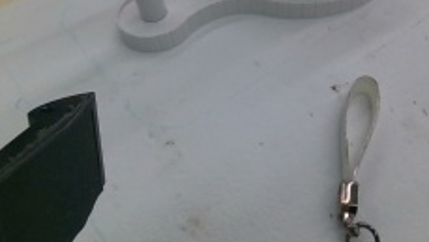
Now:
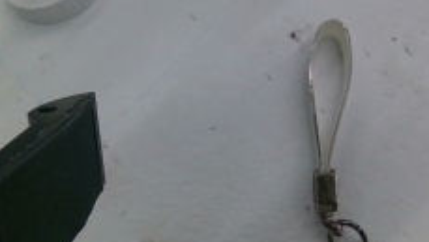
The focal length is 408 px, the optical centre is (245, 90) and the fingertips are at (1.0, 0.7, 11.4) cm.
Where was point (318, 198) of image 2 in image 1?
[341, 201]
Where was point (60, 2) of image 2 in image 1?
[160, 36]
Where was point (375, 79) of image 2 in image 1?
[396, 128]
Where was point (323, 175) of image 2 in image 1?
[347, 181]
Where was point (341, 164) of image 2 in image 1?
[363, 185]
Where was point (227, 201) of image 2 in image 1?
[264, 199]
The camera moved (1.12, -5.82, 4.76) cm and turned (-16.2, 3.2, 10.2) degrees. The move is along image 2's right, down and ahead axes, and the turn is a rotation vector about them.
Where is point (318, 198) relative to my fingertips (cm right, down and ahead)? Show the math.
In image 1: (341, 201)
Lens distortion: small
Corrected for the turn = (341, 201) rotated by (16.2, -3.2, -10.2) degrees = (322, 67)
Parallax in y = 67 - 198 = -131 px
Pixels from centre = 67 - 90 = -23 px
Depth = (focal length * move down - pixels from centre * move ahead) / parallax = (408 * (-5.82) - (-23) * 4.76) / (-131) = (-2374.56 - (-109.48)) / (-131) = -2265.08 / (-131) = 17.3 cm
Right of the camera = (x - centre x) * depth / focal length = (318 - 245) * 17.3 / 408 = 3.1 cm
Down from the camera = (y - centre y) * depth / focal length = (198 - 90) * 17.3 / 408 = 4.6 cm
From the fingertips = (right, down, depth) - fingertips = (3.1, 4.6, 17.3) - (1.0, 0.7, 11.4) = (2.1, 3.9, 5.9) cm
Between the fingers? no
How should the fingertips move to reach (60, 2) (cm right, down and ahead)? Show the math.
In image 1: (160, 36)
Lens distortion: small
Corrected for the turn = (160, 36) rotated by (16.2, -3.2, -10.2) degrees = (108, -70)
Parallax in y = -70 - 2 = -72 px
Pixels from centre = -70 - 90 = -160 px
Depth = (focal length * move down - pixels from centre * move ahead) / parallax = (408 * (-5.82) - (-160) * 4.76) / (-72) = (-2374.56 - (-761.6)) / (-72) = -1612.96 / (-72) = 22.4 cm
Right of the camera = (x - centre x) * depth / focal length = (60 - 245) * 22.4 / 408 = -10.2 cm
Down from the camera = (y - centre y) * depth / focal length = (2 - 90) * 22.4 / 408 = -4.8 cm
From the fingertips = (right, down, depth) - fingertips = (-10.2, -4.8, 22.4) - (1.0, 0.7, 11.4) = (-11.2, -5.5, 11.0) cm
Between the fingers? no
